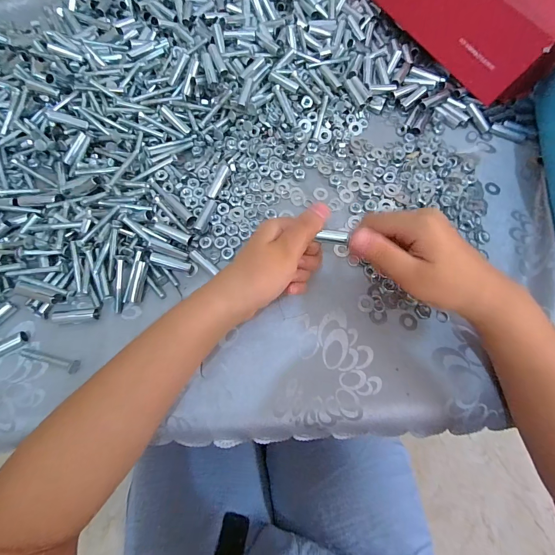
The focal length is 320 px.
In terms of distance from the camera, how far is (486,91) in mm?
372

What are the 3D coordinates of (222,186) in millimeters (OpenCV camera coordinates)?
(-62, -104, 351)

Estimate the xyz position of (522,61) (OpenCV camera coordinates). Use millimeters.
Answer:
(268, -237, 337)

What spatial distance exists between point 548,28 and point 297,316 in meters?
0.40

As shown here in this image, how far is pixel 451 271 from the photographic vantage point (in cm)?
23.3

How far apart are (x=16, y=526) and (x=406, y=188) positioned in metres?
0.42

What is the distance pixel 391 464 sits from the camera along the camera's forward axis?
0.47 meters

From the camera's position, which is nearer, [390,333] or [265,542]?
[390,333]

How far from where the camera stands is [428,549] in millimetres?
431

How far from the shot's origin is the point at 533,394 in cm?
25.8

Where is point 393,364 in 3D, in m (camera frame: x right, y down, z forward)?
(0.104, 0.076, 0.301)

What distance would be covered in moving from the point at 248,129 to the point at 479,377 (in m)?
0.34

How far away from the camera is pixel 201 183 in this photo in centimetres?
35.1

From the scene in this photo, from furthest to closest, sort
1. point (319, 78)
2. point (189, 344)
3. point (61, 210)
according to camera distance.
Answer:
point (319, 78)
point (61, 210)
point (189, 344)

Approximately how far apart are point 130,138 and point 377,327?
33.7cm

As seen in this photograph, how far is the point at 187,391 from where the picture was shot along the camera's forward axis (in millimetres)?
288

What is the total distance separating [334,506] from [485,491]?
0.82 m

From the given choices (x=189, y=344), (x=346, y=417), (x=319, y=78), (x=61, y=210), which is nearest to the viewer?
(x=189, y=344)

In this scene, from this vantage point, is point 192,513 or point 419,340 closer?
point 419,340

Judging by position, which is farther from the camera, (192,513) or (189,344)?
(192,513)

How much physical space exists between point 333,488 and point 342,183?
0.38 meters

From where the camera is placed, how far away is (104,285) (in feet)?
1.02

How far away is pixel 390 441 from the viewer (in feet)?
1.63
